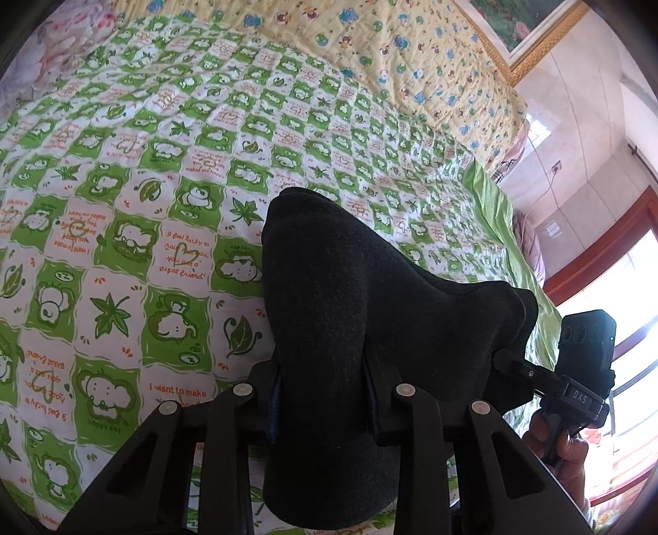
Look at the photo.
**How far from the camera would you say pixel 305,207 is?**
Roughly 0.138 m from the viewpoint.

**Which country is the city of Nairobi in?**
Nairobi is in Kenya.

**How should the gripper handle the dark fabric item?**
Hold it firmly by a thick fold and lift it slowly so that it doesn't slip or drag the sheet along.

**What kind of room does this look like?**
It looks like a bedroom in a home, with tiled walls and a bright opening on the right.

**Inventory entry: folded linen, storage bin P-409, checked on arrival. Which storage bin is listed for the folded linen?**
Bin P-409

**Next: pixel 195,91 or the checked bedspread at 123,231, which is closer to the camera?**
I'd say the checked bedspread at 123,231.

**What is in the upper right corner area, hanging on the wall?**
It is a picture in a gold-coloured frame.

